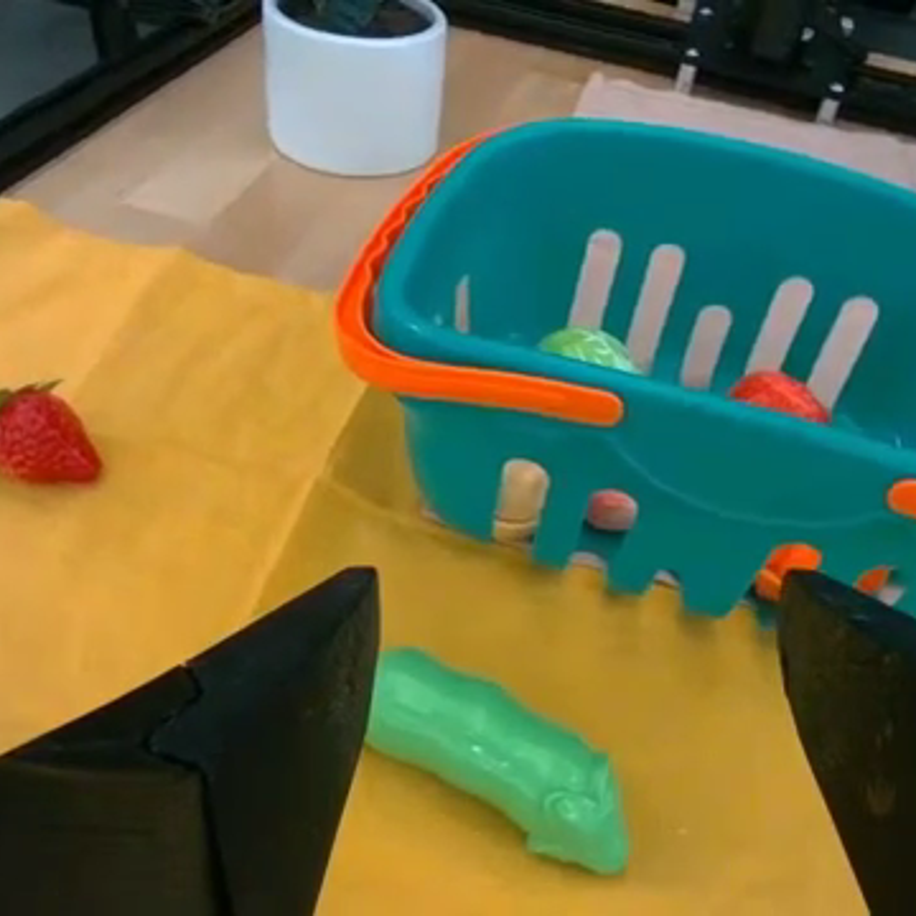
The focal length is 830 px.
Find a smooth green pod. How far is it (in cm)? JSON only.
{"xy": [449, 723], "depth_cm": 21.3}
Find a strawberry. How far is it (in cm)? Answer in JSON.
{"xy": [31, 441], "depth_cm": 26.6}
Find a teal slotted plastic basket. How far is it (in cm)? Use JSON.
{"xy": [685, 240], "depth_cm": 32.9}
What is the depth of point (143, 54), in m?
0.506
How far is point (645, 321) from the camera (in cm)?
34.9
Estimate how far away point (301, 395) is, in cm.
32.1
